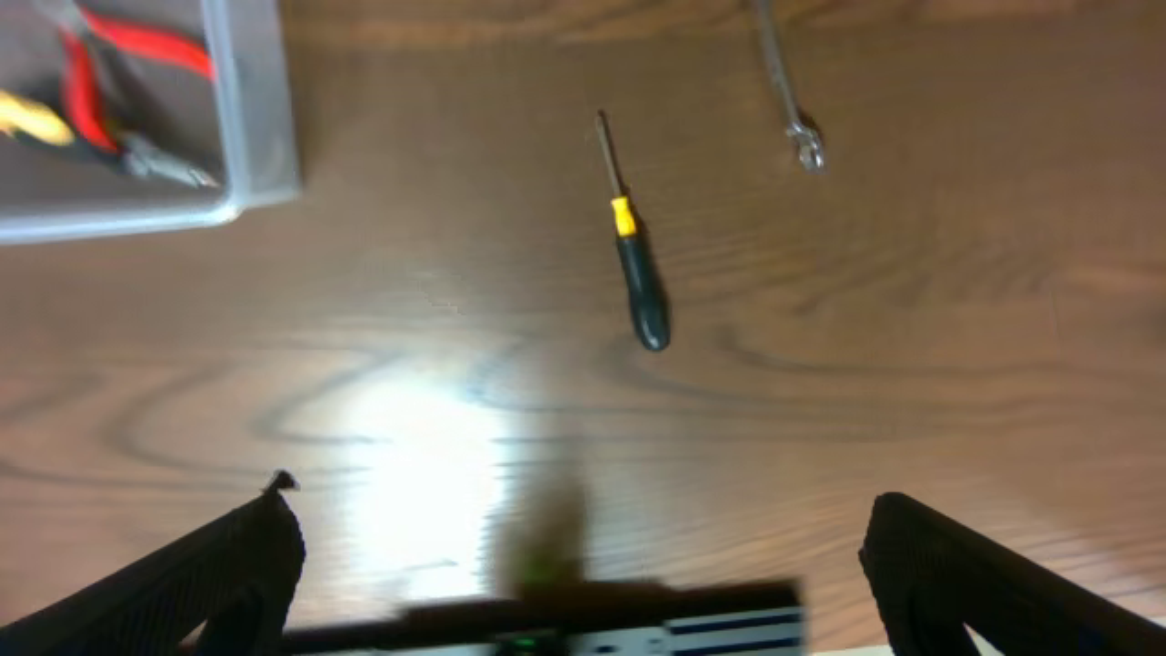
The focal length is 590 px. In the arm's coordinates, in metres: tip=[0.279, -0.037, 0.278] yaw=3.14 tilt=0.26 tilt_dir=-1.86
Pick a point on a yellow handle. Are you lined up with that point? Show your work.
Yellow handle: at (625, 219)
Spot straight below the gripper: (546, 297)
Gap right in the image ≈ 0.049 m
Gap up in the image ≈ 0.049 m
Image right, in the arm's axes = (cos(yaw), sin(yaw)) = (cos(3.14), sin(3.14)) = (-1.000, 0.002)
Image up, in the arm's axes = (-sin(yaw), cos(yaw)) = (-0.002, -1.000)
Move = gap right · image right + gap up · image up = 0.049 · (-1.000, 0.002) + 0.049 · (-0.002, -1.000) = (-0.049, -0.049) m
Goal = tip + move = (0.279, -0.037) + (-0.049, -0.049) = (0.230, -0.086) m
Distance to move = √((-0.049)² + (-0.049)²) = 0.069 m
Lined up (within 0.02 m)? 0.069 ≥ 0.02, so no
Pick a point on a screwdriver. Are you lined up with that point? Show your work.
Screwdriver: at (645, 290)
Spot straight below the gripper: (546, 297)
Gap right in the image ≈ 0.062 m
Gap up in the image ≈ 0.006 m
Image right, in the arm's axes = (cos(yaw), sin(yaw)) = (cos(3.14), sin(3.14)) = (-1.000, 0.002)
Image up, in the arm's axes = (-sin(yaw), cos(yaw)) = (-0.002, -1.000)
Move = gap right · image right + gap up · image up = 0.062 · (-1.000, 0.002) + 0.006 · (-0.002, -1.000) = (-0.062, -0.006) m
Goal = tip + move = (0.279, -0.037) + (-0.062, -0.006) = (0.217, -0.043) m
Distance to move = √((-0.062)² + (-0.006)²) = 0.062 m
Lined up (within 0.02 m)? 0.062 ≥ 0.02, so no
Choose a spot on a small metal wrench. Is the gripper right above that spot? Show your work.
Small metal wrench: at (808, 139)
Spot straight below the gripper: (546, 297)
Gap right in the image ≈ 0.163 m
Gap up in the image ≈ 0.099 m
Image right, in the arm's axes = (cos(yaw), sin(yaw)) = (cos(3.14), sin(3.14)) = (-1.000, 0.002)
Image up, in the arm's axes = (-sin(yaw), cos(yaw)) = (-0.002, -1.000)
Move = gap right · image right + gap up · image up = 0.163 · (-1.000, 0.002) + 0.099 · (-0.002, -1.000) = (-0.163, -0.099) m
Goal = tip + move = (0.279, -0.037) + (-0.163, -0.099) = (0.116, -0.136) m
Distance to move = √((-0.163)² + (-0.099)²) = 0.191 m
Lined up (within 0.02 m)? 0.191 ≥ 0.02, so no
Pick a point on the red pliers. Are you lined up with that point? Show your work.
Red pliers: at (155, 44)
Spot straight below the gripper: (546, 297)
Gap right in the image ≈ -0.223 m
Gap up in the image ≈ 0.148 m
Image right, in the arm's axes = (cos(yaw), sin(yaw)) = (cos(3.14), sin(3.14)) = (-1.000, 0.002)
Image up, in the arm's axes = (-sin(yaw), cos(yaw)) = (-0.002, -1.000)
Move = gap right · image right + gap up · image up = -0.223 · (-1.000, 0.002) + 0.148 · (-0.002, -1.000) = (0.223, -0.148) m
Goal = tip + move = (0.279, -0.037) + (0.223, -0.148) = (0.502, -0.185) m
Distance to move = √(0.223² + (-0.148)²) = 0.268 m
Lined up (within 0.02 m)? 0.268 ≥ 0.02, so no
